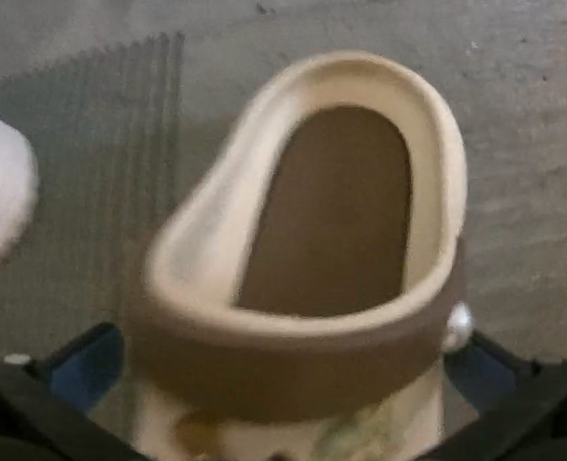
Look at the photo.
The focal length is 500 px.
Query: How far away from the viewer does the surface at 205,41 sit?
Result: 28.4 centimeters
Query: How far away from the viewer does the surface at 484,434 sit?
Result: 7.0 centimeters
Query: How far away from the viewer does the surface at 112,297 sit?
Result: 22.7 centimeters
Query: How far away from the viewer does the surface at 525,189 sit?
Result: 21.2 centimeters
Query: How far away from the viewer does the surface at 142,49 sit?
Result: 29.3 centimeters
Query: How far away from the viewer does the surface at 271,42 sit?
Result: 27.4 centimeters
